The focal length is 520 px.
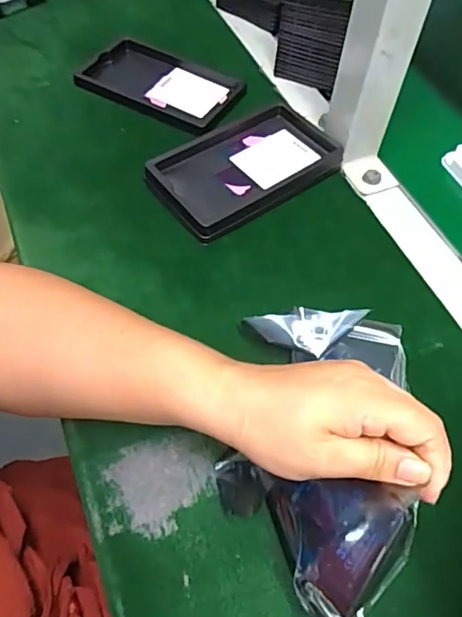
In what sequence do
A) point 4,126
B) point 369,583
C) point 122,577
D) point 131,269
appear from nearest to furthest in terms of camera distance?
point 369,583, point 122,577, point 131,269, point 4,126

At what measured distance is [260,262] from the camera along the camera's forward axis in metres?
0.42

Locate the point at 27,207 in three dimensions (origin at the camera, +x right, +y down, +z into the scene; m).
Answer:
(-0.175, -0.087, 0.442)

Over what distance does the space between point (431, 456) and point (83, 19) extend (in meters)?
0.62

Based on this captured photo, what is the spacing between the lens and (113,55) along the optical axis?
0.57 meters

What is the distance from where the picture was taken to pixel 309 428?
0.809 ft

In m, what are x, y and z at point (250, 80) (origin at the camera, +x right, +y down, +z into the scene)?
(0.021, -0.246, 0.556)

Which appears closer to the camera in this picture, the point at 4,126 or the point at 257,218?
the point at 257,218

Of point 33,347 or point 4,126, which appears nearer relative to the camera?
point 33,347

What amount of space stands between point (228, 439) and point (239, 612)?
0.10 meters

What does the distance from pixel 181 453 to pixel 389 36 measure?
33.7 cm

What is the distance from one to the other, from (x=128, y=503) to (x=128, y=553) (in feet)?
0.09

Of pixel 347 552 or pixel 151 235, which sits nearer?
pixel 347 552

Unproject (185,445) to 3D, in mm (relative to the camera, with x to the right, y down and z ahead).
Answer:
(-30, 89, 338)

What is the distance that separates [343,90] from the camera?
0.53 metres

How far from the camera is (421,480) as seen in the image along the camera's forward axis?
254 mm

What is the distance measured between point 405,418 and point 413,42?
29.8 centimetres

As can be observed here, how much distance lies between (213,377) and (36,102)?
397 mm

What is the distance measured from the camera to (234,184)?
1.511ft

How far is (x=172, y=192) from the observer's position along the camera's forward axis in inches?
17.01

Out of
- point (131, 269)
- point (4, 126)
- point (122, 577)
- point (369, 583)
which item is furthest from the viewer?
point (4, 126)

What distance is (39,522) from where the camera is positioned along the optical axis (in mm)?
423

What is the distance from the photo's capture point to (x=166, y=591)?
29.1 centimetres
